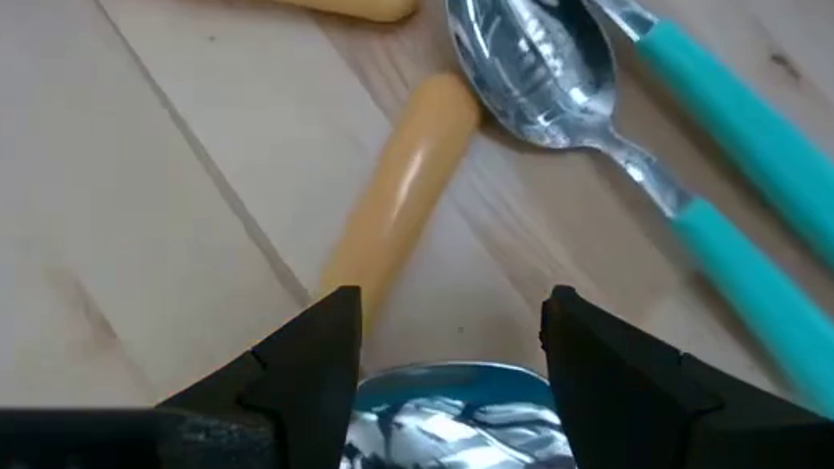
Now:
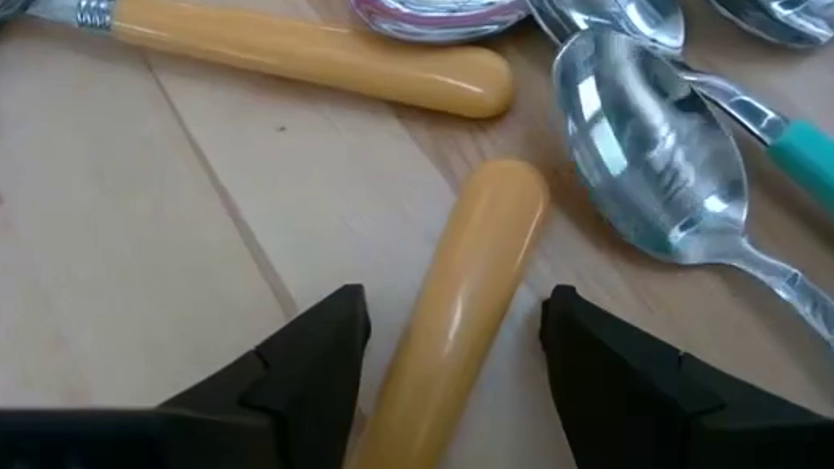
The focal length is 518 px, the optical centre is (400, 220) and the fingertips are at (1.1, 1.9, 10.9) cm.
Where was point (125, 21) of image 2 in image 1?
out of view
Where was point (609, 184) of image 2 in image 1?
[485, 75]
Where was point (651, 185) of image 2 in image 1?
[519, 75]
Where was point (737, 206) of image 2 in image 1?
[602, 98]
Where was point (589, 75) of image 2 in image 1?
out of view
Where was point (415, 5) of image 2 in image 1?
out of view
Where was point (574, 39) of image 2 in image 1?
out of view
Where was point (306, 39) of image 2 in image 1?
out of view
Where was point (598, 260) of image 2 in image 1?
[490, 149]
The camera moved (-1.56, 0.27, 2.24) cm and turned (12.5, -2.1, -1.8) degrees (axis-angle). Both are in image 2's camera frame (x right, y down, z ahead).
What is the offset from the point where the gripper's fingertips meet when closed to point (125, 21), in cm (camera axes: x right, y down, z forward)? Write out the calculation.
Match in image 1: out of view, so can't triangulate
Depth ≈ 12.4 cm
Right of the camera = (x - centre x) · depth / focal length = (125 - 400) · 12.4 / 518 = -6.6 cm
Down from the camera = (y - centre y) · depth / focal length = (21 - 220) · 12.4 / 518 = -4.8 cm
From the fingertips = (right, down, depth) - fingertips = (-6.6, -4.8, 12.4) - (1.1, 1.9, 10.9) = (-7.7, -6.7, 1.5) cm
Would the fingertips close on that exact spot? no
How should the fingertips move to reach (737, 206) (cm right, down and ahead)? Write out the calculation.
Match in image 1: (602, 98)
Lens distortion: small
Corrected for the turn = (602, 98) rotated by (-12.5, 2.1, 1.8) degrees = (621, 219)
Disparity in x = 621 - 737 = -116 px
Pixels from centre = 621 - 400 = 221 px
Depth = (focal length · move right - pixels from centre · move ahead) / disparity = (518 · (-1.56) - 221 · 2.24) / (-116) = (-808.08 - 495.04) / (-116) = -1303.12 / (-116) = 11.2 cm
Right of the camera = (x - centre x) · depth / focal length = (737 - 400) · 11.2 / 518 = 7.3 cm
Down from the camera = (y - centre y) · depth / focal length = (206 - 220) · 11.2 / 518 = -0.3 cm
From the fingertips = (right, down, depth) - fingertips = (7.3, -0.3, 11.2) - (1.1, 1.9, 10.9) = (6.2, -2.2, 0.3) cm
Would the fingertips close on that exact spot? no
